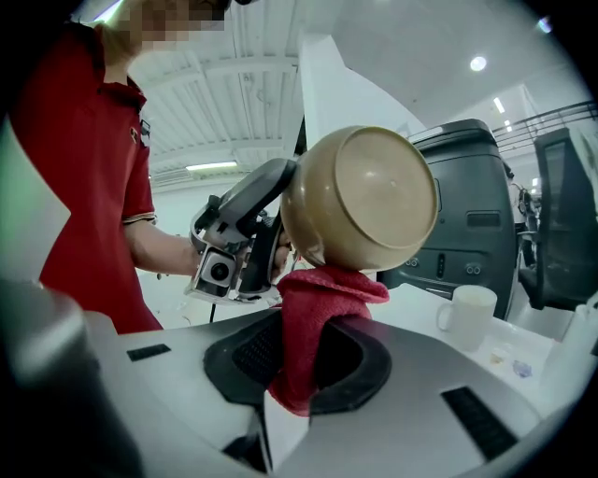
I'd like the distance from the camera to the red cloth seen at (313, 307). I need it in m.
~0.07 m

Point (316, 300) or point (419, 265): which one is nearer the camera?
Point (316, 300)

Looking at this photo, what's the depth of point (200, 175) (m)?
~2.95 m

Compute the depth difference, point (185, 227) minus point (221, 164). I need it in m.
~0.48 m

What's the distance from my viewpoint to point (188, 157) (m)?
~2.13 m

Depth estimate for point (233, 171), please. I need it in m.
~3.10 m

